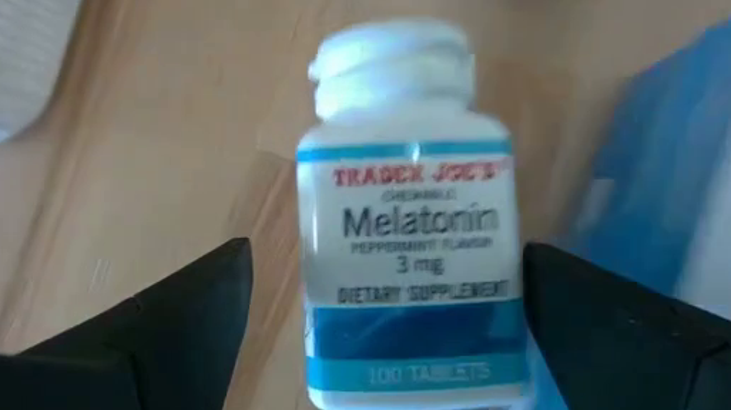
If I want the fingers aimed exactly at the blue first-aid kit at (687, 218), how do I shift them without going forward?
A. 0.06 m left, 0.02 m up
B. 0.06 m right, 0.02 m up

B

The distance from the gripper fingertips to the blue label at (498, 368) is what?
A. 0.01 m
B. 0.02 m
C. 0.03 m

C

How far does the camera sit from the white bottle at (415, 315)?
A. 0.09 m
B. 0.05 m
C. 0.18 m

A

